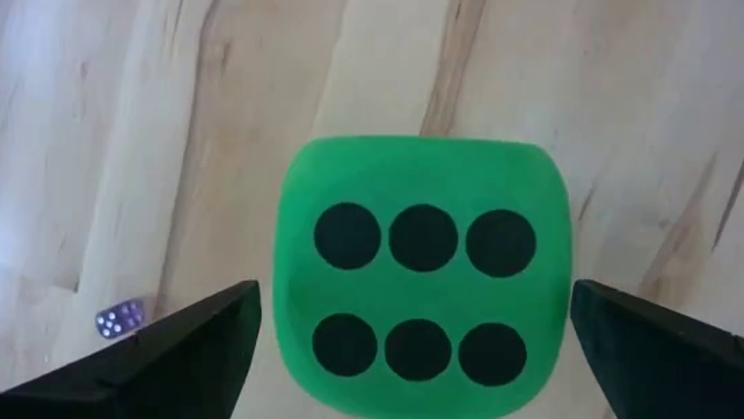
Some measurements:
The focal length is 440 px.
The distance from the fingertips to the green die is 0.1 cm.
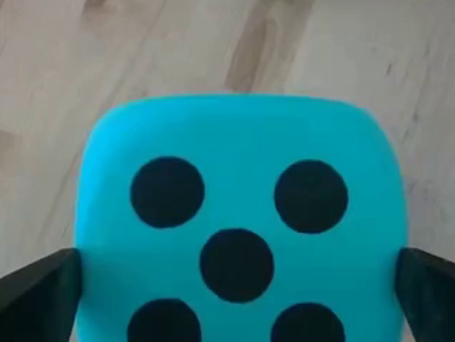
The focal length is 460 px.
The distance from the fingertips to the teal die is 0.6 cm.
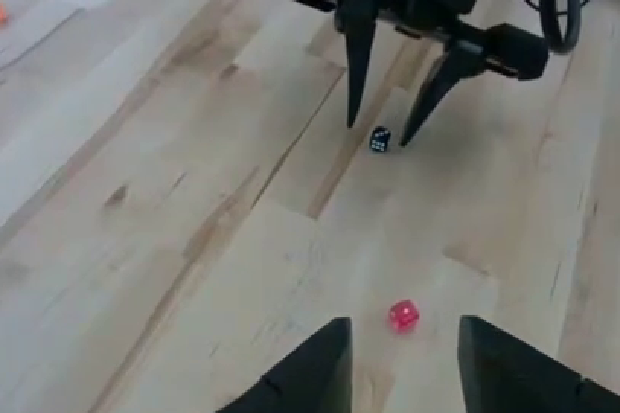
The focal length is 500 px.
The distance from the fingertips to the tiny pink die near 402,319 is 18.9 cm.
